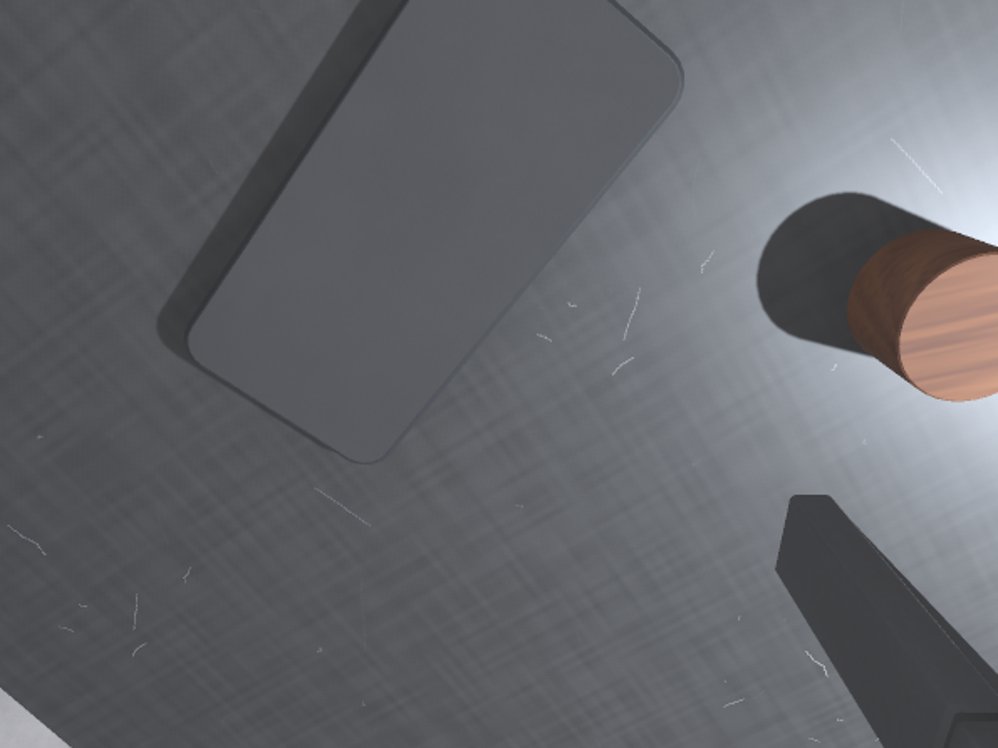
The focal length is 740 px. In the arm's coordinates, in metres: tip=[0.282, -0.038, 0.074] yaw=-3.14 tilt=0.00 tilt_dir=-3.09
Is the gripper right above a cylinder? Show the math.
Cylinder: pixel (931, 312)
Where the gripper would land: (422, 263)
Error right in the image: about 0.142 m
Error up in the image: about -0.006 m
Image right, in the arm's axes = (cos(yaw), sin(yaw)) = (cos(-3.14), sin(-3.14)) = (-1.000, -0.002)
Image up, in the arm's axes = (-sin(yaw), cos(yaw)) = (0.002, -1.000)
Move = error right * image right + error up * image up = 0.142 * (-1.000, -0.002) + (-0.006) * (0.002, -1.000) = (-0.142, 0.006) m
New position = tip + move = (0.282, -0.038) + (-0.142, 0.006) = (0.140, -0.032) m
Length of the move = sqrt((-0.142)^2 + 0.006^2) = 0.142 m
Lined up (within 0.02 m)? 0.142 >= 0.02, so no
